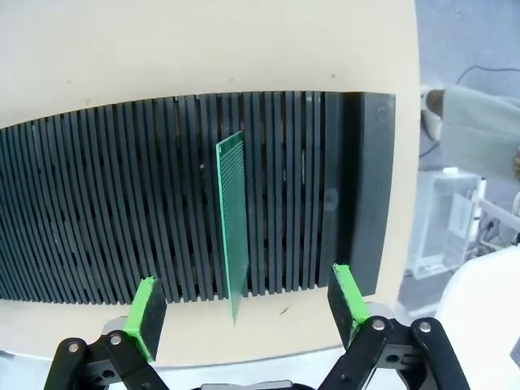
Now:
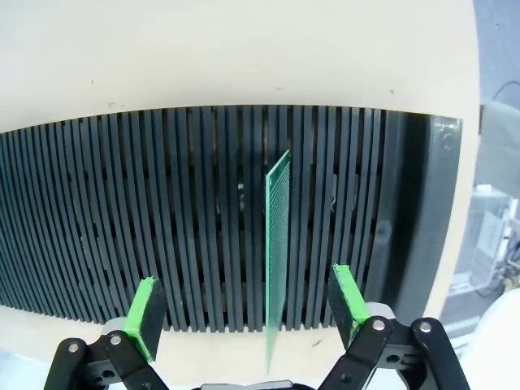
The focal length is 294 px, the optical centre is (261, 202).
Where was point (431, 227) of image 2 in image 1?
[374, 192]
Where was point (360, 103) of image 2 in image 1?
[303, 87]
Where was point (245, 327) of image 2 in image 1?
[215, 296]
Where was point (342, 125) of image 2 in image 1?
[286, 107]
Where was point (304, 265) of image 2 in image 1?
[262, 232]
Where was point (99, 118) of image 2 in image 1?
[78, 112]
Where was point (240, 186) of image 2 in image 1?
[201, 166]
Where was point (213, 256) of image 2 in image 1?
[181, 229]
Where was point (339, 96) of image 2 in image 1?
[285, 82]
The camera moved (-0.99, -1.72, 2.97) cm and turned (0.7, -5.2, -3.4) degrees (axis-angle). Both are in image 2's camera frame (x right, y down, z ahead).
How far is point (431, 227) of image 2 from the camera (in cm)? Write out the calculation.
In image 1: (374, 192)
Lens distortion: too large to triangulate
Depth ≈ 18.0 cm
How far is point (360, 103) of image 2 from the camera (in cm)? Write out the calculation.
In image 1: (303, 87)
Lens distortion: too large to triangulate
Depth ≈ 19.8 cm
